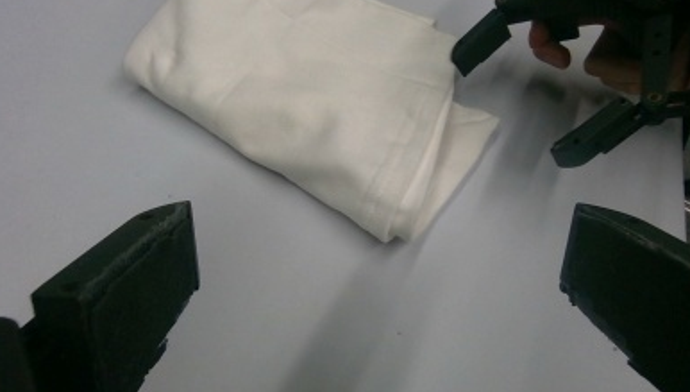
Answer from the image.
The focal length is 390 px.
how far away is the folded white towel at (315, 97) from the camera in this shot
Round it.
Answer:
21 centimetres.
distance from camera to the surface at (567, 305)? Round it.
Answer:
19 centimetres.
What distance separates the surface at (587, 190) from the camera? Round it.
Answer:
24 centimetres.
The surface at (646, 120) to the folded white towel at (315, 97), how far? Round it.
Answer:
16 centimetres.
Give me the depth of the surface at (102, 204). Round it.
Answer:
18 centimetres.
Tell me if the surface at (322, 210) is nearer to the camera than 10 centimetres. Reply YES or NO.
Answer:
NO.
